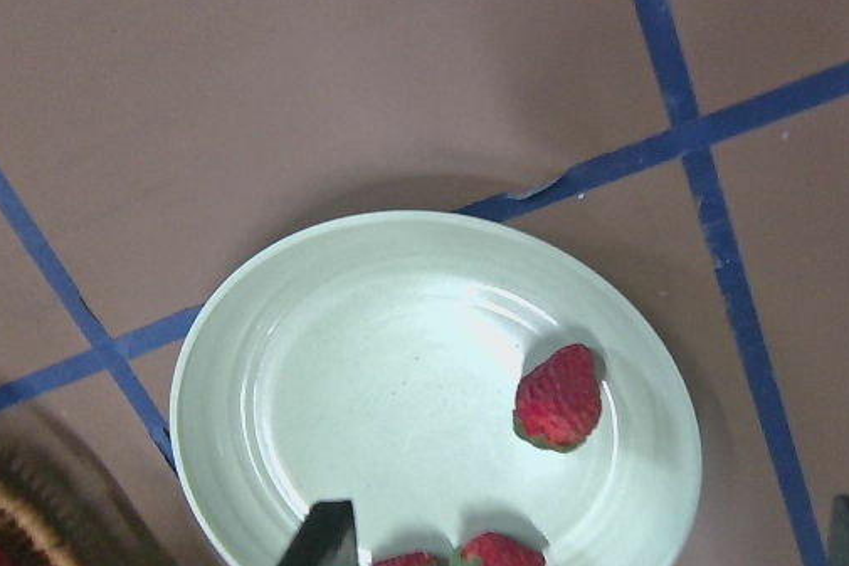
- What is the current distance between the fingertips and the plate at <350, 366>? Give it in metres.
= 0.161
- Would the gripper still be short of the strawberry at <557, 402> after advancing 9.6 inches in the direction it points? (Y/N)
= N
